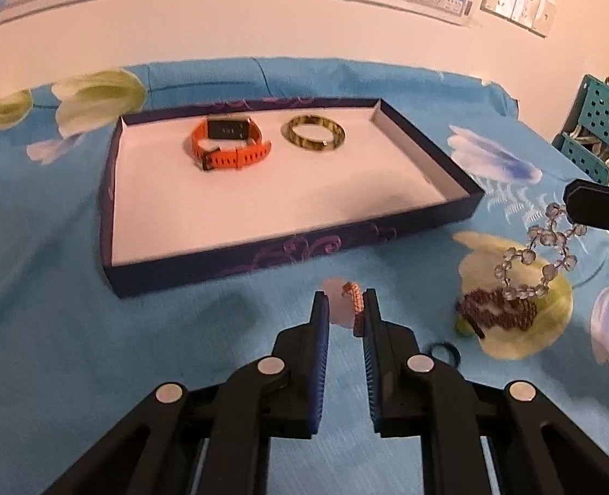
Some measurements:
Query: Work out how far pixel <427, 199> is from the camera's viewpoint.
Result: 29.2 centimetres.
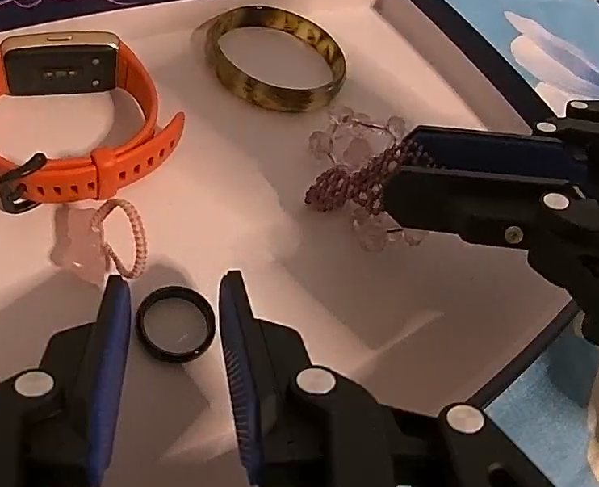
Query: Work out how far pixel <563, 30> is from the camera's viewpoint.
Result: 34.6 centimetres.
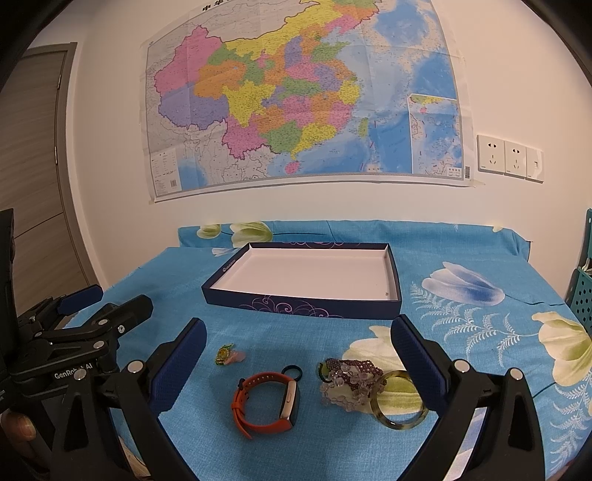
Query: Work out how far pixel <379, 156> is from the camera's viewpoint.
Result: 44.6 centimetres.
